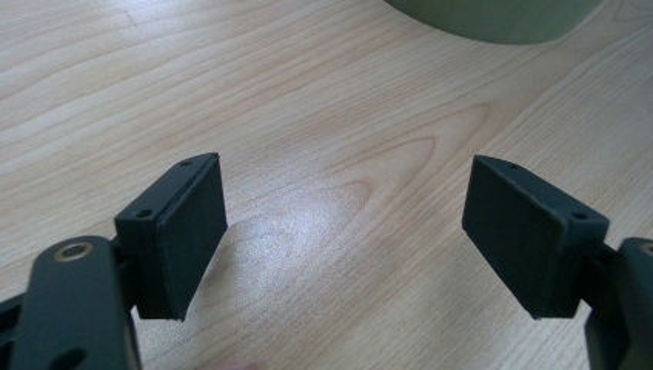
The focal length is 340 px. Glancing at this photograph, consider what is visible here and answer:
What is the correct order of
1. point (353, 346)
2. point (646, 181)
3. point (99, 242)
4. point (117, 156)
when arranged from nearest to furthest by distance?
1. point (99, 242)
2. point (353, 346)
3. point (117, 156)
4. point (646, 181)

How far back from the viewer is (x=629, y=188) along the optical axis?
147mm

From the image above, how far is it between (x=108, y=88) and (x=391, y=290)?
13.9cm

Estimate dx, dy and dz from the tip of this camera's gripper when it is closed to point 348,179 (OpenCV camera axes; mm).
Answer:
(4, 3, 24)

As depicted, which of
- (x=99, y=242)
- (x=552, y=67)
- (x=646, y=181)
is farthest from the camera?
(x=552, y=67)

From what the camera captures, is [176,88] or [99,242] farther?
[176,88]

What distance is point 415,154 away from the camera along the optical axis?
0.142m

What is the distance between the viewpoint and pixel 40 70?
13.9 centimetres

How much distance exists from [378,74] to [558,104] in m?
0.094

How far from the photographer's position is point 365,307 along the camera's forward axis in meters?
0.109

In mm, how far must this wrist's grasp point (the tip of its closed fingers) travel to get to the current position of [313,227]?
25

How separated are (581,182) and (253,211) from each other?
0.461ft

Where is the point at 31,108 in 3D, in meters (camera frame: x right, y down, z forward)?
(-0.115, -0.030, 0.130)

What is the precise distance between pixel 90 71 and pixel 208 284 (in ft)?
0.357

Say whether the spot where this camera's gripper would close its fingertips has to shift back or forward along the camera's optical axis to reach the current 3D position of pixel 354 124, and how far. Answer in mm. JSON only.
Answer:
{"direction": "forward", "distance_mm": 38}

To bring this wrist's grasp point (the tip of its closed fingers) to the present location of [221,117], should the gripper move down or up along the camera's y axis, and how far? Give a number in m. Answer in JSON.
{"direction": "up", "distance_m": 0.023}

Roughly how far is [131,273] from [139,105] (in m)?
0.092

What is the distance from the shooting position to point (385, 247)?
0.393 ft

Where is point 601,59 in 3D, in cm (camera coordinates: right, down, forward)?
(16.0, -7.3, 19.2)

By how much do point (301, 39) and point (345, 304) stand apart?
129 millimetres

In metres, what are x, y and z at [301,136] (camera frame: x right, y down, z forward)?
(-0.010, -0.020, 0.139)

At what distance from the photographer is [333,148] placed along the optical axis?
138 mm

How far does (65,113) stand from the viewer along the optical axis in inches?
5.14

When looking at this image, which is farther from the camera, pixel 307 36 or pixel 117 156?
pixel 307 36

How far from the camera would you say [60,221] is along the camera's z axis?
0.110 metres

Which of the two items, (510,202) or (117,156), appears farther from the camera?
(117,156)

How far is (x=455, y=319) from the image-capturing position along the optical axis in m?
0.110
